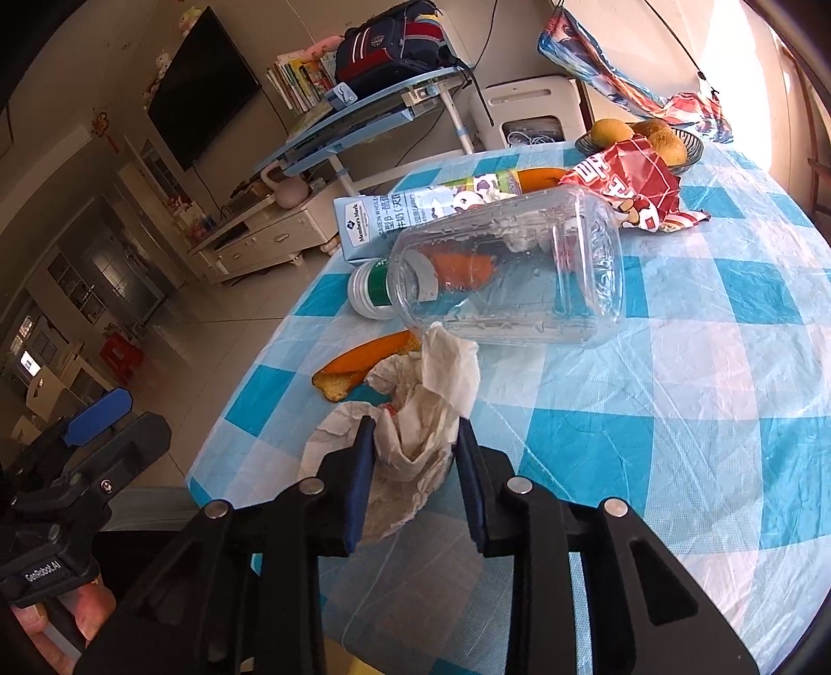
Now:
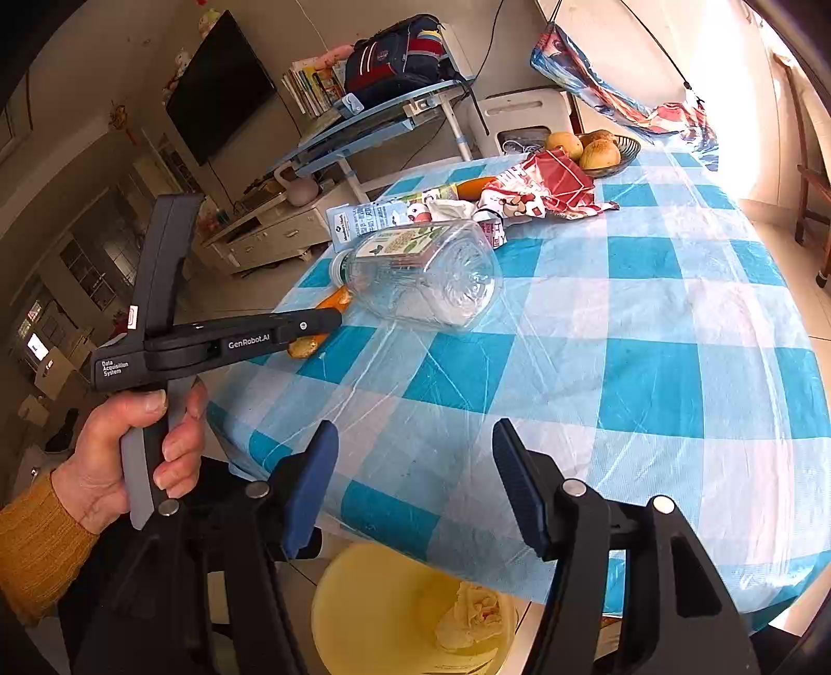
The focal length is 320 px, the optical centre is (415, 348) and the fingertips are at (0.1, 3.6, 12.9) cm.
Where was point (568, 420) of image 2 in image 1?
[733, 547]
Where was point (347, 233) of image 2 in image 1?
[363, 230]
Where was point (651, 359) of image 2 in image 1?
[799, 444]
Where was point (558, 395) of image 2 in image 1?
[721, 514]
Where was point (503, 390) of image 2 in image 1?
[653, 512]
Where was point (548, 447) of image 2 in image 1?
[712, 588]
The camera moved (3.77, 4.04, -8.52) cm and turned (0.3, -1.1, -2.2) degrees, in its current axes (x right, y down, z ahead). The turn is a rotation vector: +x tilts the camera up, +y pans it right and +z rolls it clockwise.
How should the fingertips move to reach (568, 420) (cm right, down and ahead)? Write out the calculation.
Match in image 1: (733, 547)
Lens distortion: too large to triangulate
Depth: about 13.3 cm
Right of the camera: about 7.1 cm
Down from the camera: about 3.3 cm
Offset = (right, down, depth) - fingertips = (7.1, 3.3, 13.3) - (0.1, 3.6, 12.9) = (7.0, -0.3, 0.4) cm
Between the fingers? no
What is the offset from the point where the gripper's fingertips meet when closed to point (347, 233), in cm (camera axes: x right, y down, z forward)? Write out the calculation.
Match in image 1: (363, 230)
Lens distortion: too large to triangulate
Depth: about 27.2 cm
Right of the camera: about -6.2 cm
Down from the camera: about -10.4 cm
Offset = (right, down, depth) - fingertips = (-6.2, -10.4, 27.2) - (0.1, 3.6, 12.9) = (-6.3, -14.0, 14.3) cm
Between the fingers? no
